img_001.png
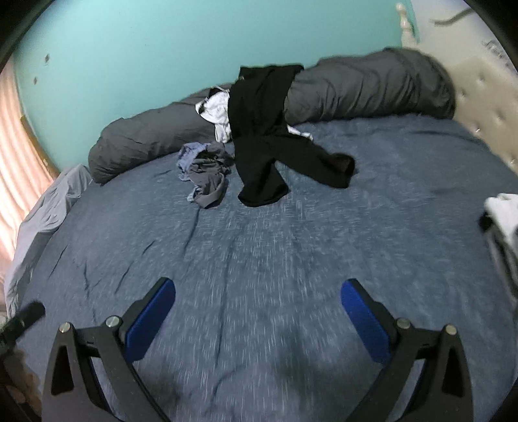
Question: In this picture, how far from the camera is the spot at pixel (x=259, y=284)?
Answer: 0.29 metres

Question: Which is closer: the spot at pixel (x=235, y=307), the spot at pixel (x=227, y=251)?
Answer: The spot at pixel (x=235, y=307)

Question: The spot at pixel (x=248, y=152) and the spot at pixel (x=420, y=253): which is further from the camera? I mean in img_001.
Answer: The spot at pixel (x=248, y=152)

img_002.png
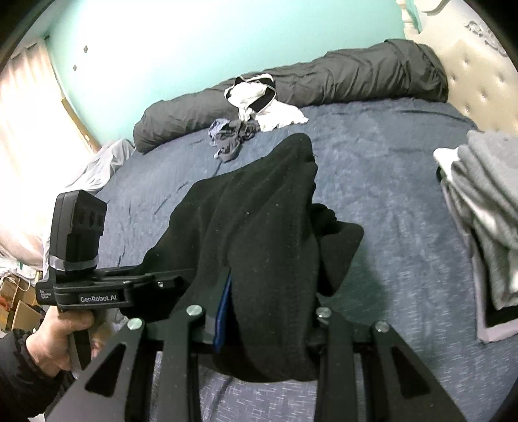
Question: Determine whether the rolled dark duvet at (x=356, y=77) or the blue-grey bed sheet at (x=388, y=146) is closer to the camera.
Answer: The blue-grey bed sheet

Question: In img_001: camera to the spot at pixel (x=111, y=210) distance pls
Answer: 0.59 metres

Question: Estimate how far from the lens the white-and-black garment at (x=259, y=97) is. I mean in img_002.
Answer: 0.75 metres

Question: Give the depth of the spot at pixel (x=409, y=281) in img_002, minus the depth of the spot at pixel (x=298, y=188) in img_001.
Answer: -0.20 metres

